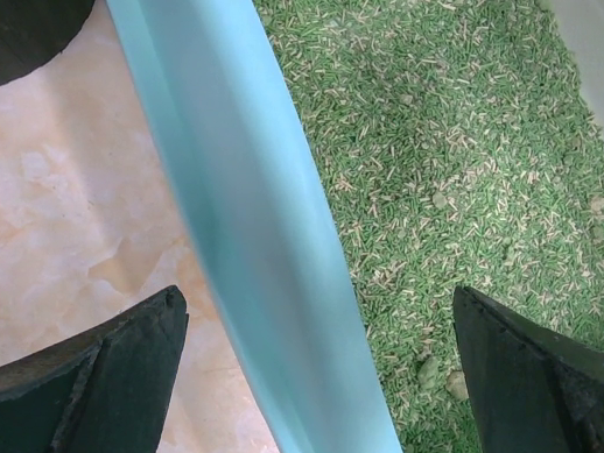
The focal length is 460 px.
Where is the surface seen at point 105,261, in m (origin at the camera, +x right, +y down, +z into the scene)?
(-0.117, 0.021, 0.275)

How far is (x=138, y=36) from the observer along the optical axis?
0.20 meters

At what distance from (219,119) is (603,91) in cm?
31.8

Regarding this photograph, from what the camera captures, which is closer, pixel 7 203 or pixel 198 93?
pixel 198 93

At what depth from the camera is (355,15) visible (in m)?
0.32

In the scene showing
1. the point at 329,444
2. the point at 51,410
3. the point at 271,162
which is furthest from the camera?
the point at 329,444

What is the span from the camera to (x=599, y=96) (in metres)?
0.34

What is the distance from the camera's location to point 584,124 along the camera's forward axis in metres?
0.34

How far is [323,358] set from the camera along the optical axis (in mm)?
151

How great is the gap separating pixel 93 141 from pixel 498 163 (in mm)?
261

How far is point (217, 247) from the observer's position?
19.9cm

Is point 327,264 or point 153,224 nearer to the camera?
point 327,264

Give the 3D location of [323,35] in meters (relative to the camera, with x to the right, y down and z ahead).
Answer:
(0.015, -0.129, 0.309)

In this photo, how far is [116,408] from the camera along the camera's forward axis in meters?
0.10

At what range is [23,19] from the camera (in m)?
0.23

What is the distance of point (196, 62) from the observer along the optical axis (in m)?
0.16

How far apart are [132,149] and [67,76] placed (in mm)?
58

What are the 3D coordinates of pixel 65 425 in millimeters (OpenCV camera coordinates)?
(-42, 36, 81)

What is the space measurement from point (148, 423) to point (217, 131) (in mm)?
99

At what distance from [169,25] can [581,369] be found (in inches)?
6.64

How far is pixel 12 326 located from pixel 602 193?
407 millimetres

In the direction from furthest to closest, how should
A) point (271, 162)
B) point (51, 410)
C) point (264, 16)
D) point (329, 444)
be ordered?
point (264, 16)
point (329, 444)
point (271, 162)
point (51, 410)
